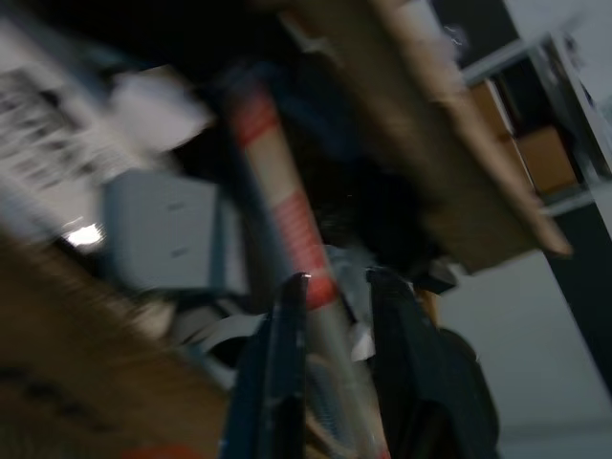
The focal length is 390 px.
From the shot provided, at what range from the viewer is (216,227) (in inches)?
5.85

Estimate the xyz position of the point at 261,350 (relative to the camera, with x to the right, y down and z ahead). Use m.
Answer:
(-0.009, 0.024, 0.074)

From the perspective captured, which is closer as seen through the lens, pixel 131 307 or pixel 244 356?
pixel 244 356

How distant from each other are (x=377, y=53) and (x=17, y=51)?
120mm

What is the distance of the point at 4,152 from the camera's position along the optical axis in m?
0.11

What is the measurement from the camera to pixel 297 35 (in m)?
0.15

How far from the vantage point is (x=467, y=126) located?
0.494ft

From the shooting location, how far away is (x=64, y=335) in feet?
0.33

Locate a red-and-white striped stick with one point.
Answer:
[287, 230]

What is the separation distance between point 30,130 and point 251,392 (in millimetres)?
108

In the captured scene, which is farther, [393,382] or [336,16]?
[336,16]

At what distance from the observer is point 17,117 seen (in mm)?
116

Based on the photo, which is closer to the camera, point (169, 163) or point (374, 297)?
point (374, 297)

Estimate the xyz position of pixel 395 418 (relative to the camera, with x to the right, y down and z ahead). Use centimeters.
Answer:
(1.7, 3.8, 7.5)

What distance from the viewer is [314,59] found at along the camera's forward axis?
0.524ft

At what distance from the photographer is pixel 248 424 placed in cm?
6.2

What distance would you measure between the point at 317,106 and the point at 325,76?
0.02 meters

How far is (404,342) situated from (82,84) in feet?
0.45
